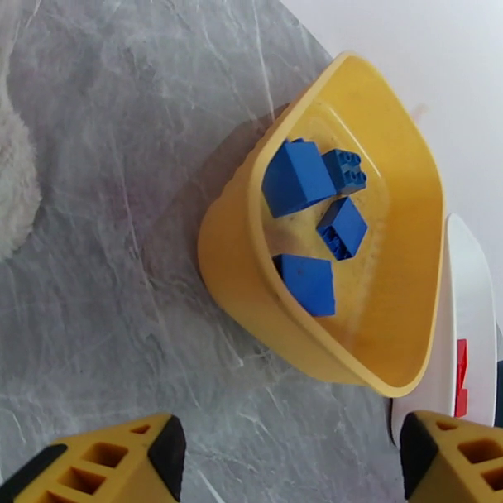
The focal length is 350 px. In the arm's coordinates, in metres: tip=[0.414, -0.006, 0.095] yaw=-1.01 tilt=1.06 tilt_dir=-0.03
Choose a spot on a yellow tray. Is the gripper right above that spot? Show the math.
Yellow tray: at (229, 257)
Going straight down, the gripper lands at: (169, 401)
Error right in the picture ≈ 0.005 m
Error up in the picture ≈ 0.064 m
Picture right, in the arm's axes = (cos(yaw), sin(yaw)) = (cos(-1.01), sin(-1.01)) = (0.532, -0.847)
Picture up, in the arm's axes = (-sin(yaw), cos(yaw)) = (0.847, 0.532)
Move = error right × picture right + error up × picture up = 0.005 × (0.532, -0.847) + 0.064 × (0.847, 0.532) = (0.057, 0.030) m
New position = tip + move = (0.414, -0.006) + (0.057, 0.030) = (0.471, 0.024) m
Length of the move = √(0.057² + 0.030²) = 0.064 m
Lined up (within 0.02 m)? 0.064 ≥ 0.02, so no
